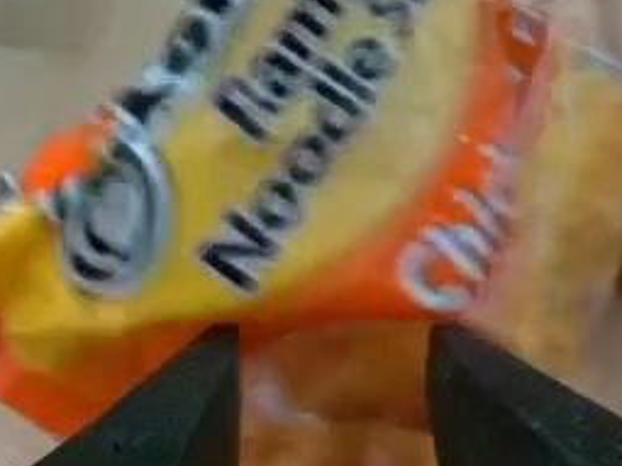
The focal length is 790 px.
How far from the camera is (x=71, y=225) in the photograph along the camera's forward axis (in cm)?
9.5

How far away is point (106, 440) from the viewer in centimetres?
7.1

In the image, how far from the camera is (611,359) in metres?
0.168

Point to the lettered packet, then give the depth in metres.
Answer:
[259, 189], 0.098 metres

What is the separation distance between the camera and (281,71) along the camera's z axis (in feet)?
0.337

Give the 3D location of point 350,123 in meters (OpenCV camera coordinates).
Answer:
(0.005, -0.014, 0.103)

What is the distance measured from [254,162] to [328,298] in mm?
19

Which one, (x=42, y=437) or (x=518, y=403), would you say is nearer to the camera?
(x=518, y=403)

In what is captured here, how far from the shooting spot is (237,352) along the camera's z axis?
0.097 meters

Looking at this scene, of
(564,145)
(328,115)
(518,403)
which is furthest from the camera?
(564,145)

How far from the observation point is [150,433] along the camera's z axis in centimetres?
7.2

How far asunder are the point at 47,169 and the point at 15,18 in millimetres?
102

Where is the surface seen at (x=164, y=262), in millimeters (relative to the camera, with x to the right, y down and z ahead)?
(-18, 3, 94)

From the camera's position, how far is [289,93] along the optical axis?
102 mm

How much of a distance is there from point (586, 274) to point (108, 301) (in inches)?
3.00

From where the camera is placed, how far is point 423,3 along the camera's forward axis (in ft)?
0.369

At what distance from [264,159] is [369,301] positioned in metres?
0.022
